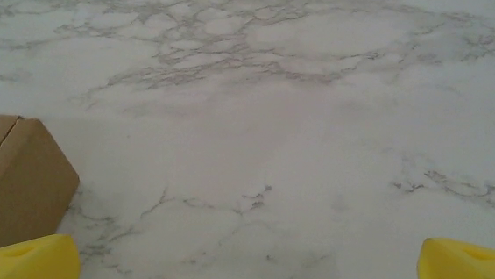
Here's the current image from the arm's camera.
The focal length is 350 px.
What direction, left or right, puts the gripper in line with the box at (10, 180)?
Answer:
left
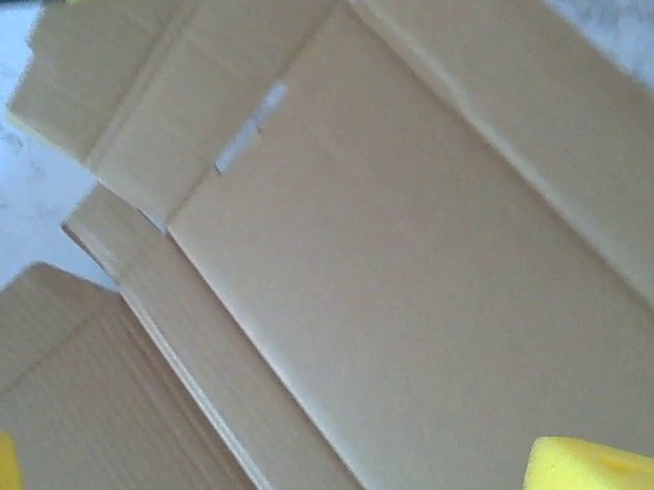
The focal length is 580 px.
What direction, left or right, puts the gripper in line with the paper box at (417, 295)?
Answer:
right
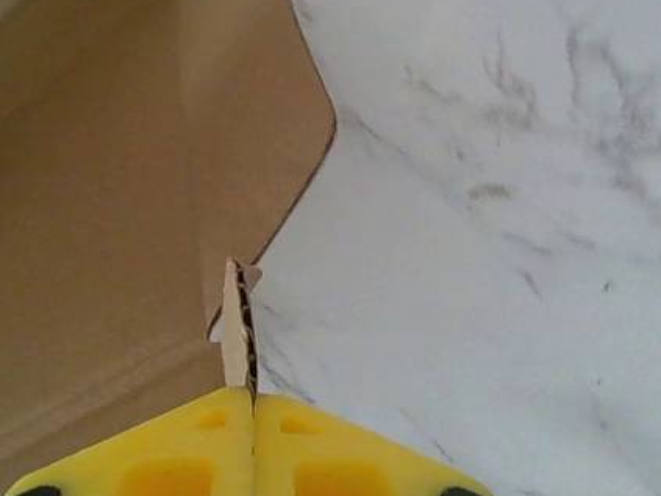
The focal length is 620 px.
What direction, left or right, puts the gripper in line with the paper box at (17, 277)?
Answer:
left
